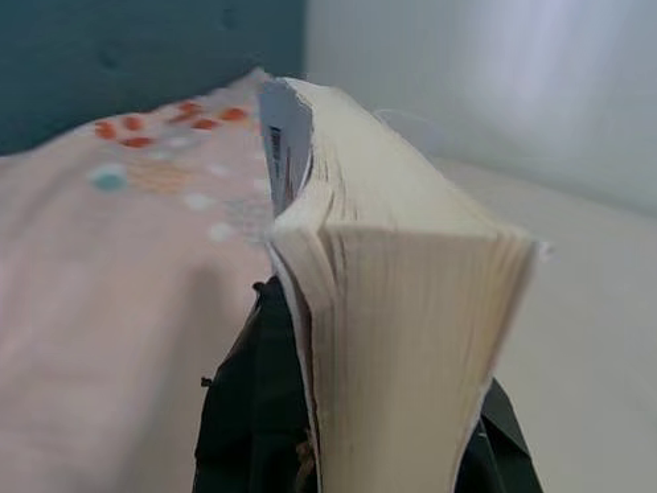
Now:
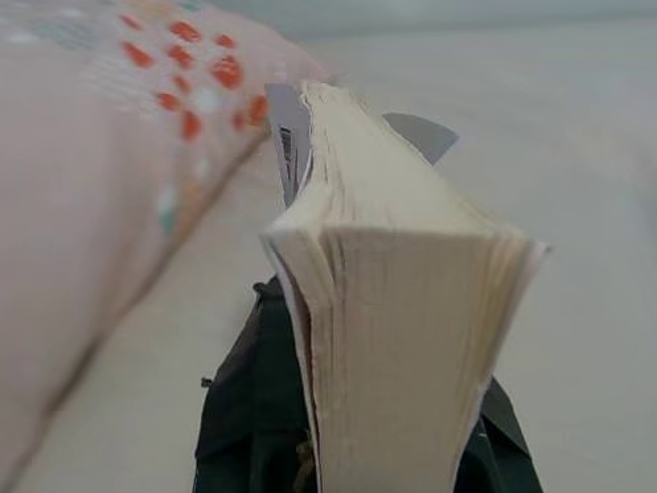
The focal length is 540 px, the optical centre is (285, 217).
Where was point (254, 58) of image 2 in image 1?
hidden
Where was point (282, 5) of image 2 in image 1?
[436, 118]
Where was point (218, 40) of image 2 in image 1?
hidden
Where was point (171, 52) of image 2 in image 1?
hidden
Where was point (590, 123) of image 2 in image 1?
out of view
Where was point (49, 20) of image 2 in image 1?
[243, 199]
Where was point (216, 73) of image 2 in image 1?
hidden
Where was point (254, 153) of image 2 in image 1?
hidden
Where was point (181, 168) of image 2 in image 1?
hidden
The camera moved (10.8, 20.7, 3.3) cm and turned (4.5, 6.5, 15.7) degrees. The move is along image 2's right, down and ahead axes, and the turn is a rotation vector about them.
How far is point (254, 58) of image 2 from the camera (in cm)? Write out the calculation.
In image 1: hidden, so can't triangulate
Estimated depth ≈ 56.5 cm
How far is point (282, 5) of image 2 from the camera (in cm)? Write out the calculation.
In image 1: (436, 118)
Lens distortion: small
Corrected for the turn = (436, 118) rotated by (-4.5, -6.5, -15.7) degrees = (346, 135)
Parallax in y = 135 - 5 = 130 px
Pixels from centre = 135 - 217 = -82 px
Depth = (focal length × move down - pixels from centre × move ahead) / parallax = (540 × 20.7 - (-82) × 3.3) / 130 = (11178 - (-270.6)) / 130 = 11448.6 / 130 = 88.1 cm
